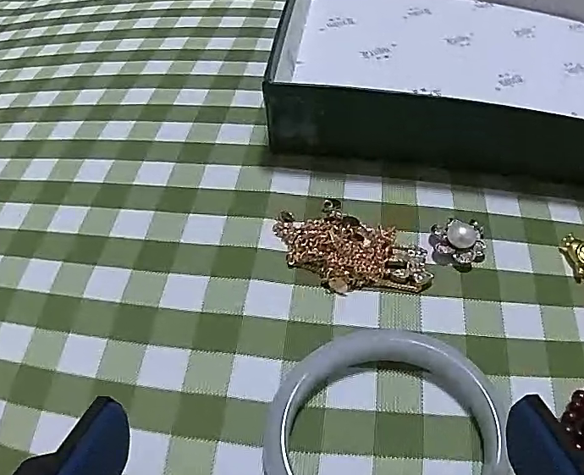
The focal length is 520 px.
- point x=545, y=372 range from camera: 15.2 cm
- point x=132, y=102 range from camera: 25.2 cm
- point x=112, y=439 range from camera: 10.6 cm
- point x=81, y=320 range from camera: 16.7 cm
